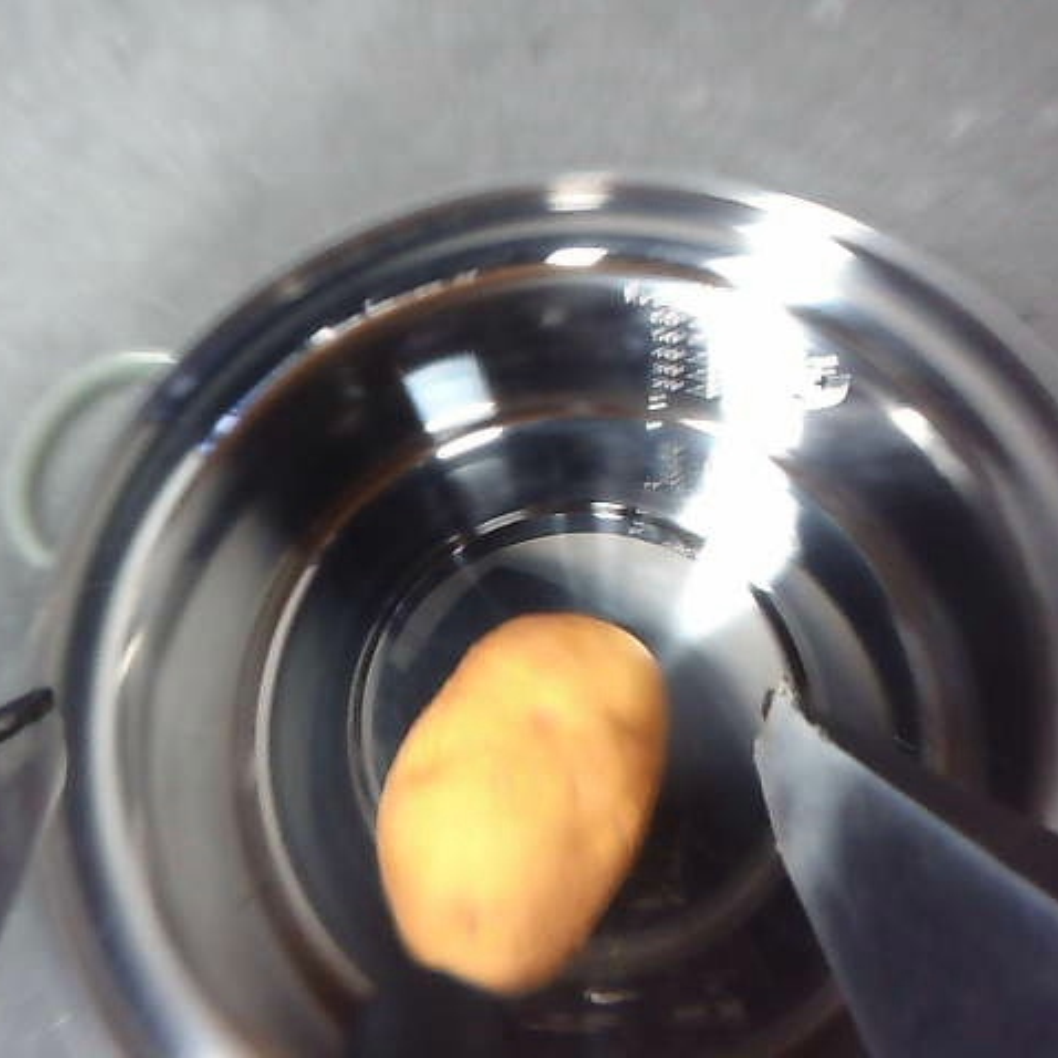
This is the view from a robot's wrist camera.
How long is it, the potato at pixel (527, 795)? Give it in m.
0.090 meters

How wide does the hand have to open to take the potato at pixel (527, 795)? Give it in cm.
6.3 centimeters

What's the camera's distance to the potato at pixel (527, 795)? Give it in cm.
22.2 centimeters

